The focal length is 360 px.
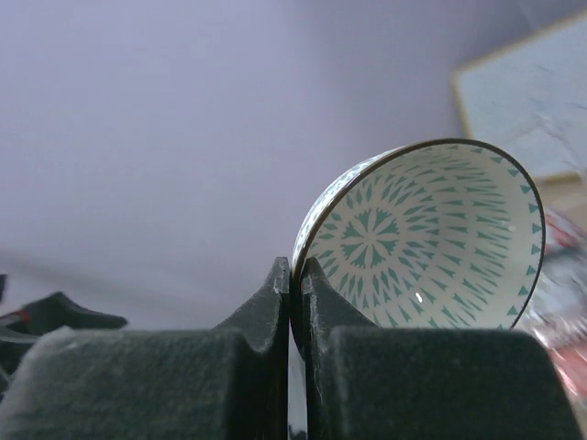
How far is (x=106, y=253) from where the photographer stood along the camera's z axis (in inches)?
26.02

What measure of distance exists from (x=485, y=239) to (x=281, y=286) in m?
0.129

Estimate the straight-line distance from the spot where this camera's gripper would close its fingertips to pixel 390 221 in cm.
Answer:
6.2

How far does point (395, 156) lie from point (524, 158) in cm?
54.5

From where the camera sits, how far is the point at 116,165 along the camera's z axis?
23.74 inches

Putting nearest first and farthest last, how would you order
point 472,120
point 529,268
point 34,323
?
point 529,268, point 34,323, point 472,120

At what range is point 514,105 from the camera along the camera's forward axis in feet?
1.824

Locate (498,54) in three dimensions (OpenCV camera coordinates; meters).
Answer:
(0.305, -0.261, 0.545)

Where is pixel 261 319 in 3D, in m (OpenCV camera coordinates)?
(-0.009, 0.022, 0.082)

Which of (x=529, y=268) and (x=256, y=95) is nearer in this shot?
(x=529, y=268)

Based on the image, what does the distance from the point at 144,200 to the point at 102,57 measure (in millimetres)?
232

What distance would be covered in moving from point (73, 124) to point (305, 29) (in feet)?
1.308

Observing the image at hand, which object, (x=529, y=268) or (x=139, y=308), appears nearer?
(x=529, y=268)

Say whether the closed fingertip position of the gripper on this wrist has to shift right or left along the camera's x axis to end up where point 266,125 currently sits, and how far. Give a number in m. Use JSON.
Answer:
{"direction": "left", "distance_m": 0.055}

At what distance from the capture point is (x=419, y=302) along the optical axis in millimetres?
192

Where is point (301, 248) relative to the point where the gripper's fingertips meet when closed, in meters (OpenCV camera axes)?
(0.002, -0.007, -0.018)

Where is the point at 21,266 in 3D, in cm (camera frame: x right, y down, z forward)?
(-50.9, 7.6, 65.0)

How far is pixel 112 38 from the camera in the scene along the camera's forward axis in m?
0.531

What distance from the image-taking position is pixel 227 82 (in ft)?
1.892

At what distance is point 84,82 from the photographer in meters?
0.549

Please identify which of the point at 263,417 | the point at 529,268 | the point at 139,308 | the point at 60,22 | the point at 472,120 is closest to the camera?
the point at 263,417

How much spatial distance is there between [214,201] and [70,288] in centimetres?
33.0

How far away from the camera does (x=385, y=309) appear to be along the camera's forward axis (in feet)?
0.623

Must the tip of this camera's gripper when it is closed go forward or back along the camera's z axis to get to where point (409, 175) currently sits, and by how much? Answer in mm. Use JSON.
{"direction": "forward", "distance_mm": 22}

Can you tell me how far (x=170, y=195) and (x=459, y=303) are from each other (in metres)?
0.555

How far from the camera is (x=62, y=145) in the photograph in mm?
579

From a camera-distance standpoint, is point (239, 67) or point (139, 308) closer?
point (239, 67)
